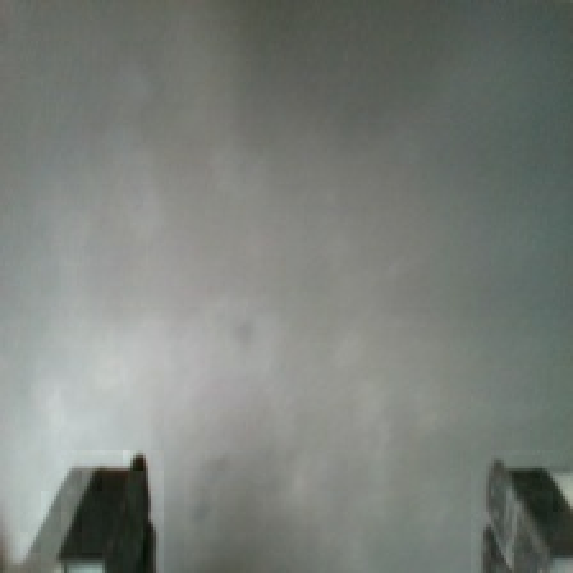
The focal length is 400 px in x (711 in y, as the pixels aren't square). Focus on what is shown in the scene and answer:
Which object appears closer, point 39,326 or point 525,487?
point 525,487

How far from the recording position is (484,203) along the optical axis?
0.430ft

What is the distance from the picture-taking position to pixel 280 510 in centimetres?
15.4

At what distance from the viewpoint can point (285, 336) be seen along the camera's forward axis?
0.138 metres

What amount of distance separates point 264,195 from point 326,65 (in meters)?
0.029

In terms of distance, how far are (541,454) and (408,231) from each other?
2.99 inches

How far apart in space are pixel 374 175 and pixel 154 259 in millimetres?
72

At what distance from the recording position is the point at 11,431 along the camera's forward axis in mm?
142

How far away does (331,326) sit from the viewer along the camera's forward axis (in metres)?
0.138

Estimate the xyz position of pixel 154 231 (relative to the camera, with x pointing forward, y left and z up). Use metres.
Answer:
(0.128, 0.043, 0.009)

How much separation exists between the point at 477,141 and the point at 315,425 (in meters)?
0.076

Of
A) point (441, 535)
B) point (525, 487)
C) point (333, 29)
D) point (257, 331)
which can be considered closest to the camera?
point (525, 487)

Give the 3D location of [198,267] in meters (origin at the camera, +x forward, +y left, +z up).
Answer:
(0.131, 0.030, 0.003)

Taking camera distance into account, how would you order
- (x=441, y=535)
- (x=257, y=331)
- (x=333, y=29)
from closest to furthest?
(x=333, y=29)
(x=257, y=331)
(x=441, y=535)

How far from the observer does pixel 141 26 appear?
0.115 m

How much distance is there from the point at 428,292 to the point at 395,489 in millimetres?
47

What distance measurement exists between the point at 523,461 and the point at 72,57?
0.564 feet

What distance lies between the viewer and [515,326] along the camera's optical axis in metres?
0.141

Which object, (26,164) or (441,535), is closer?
(26,164)

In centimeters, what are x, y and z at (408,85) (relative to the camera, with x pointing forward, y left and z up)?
(12.2, -3.5, 3.3)

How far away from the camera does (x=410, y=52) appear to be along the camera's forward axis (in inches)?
4.71

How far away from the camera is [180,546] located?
0.512ft
